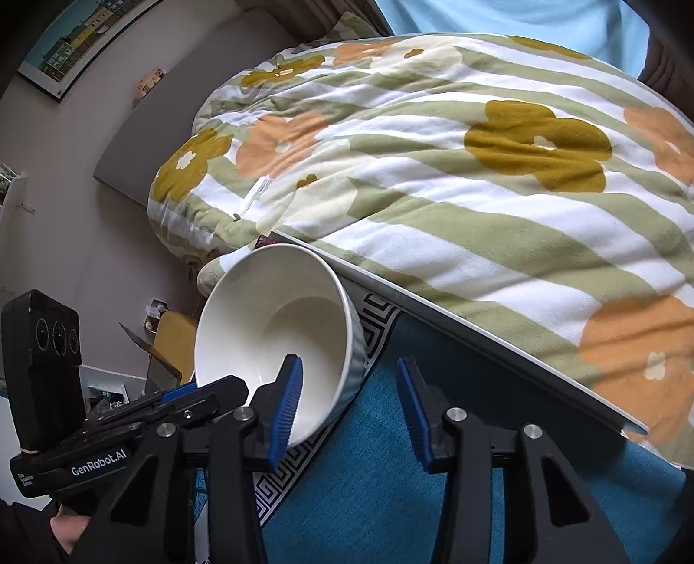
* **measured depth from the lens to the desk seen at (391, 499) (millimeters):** 126
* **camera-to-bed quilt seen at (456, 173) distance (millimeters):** 367
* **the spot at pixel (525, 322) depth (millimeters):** 262
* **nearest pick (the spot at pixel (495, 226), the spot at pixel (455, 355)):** spot at pixel (455, 355)
